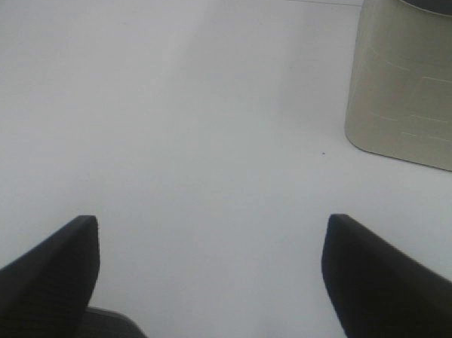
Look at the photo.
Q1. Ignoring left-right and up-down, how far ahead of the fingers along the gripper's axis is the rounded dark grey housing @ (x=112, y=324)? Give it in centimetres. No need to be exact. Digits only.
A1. 15

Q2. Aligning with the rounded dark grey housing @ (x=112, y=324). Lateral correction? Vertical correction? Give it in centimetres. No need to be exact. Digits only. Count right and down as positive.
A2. [-8, 19]

